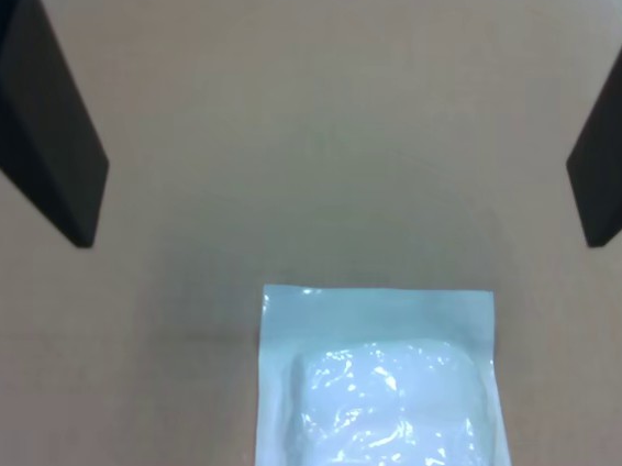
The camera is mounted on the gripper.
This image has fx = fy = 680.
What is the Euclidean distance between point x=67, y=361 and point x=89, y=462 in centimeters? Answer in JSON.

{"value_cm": 3.2}

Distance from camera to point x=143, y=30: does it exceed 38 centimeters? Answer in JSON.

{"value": false}

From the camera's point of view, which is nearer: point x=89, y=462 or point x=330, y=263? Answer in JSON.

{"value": "point x=89, y=462"}

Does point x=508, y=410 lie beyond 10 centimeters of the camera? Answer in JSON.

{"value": true}

